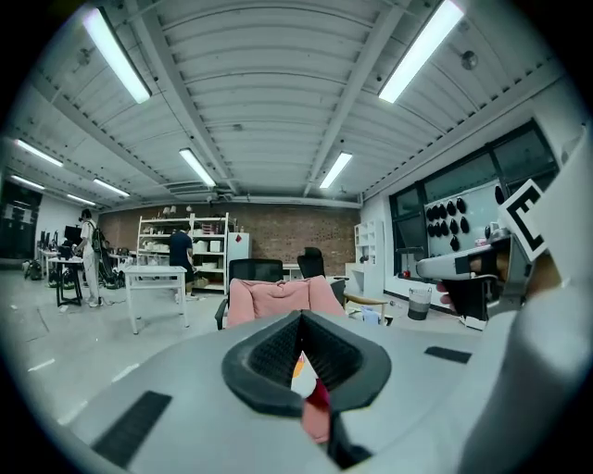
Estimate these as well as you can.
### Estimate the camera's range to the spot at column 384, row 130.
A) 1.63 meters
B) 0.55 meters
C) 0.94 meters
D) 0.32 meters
A

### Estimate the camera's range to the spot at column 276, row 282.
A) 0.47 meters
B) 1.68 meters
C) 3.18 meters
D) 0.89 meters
D

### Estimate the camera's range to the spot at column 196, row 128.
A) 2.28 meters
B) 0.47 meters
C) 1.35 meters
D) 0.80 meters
C

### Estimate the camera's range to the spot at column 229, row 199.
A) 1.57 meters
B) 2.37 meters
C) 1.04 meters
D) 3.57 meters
D

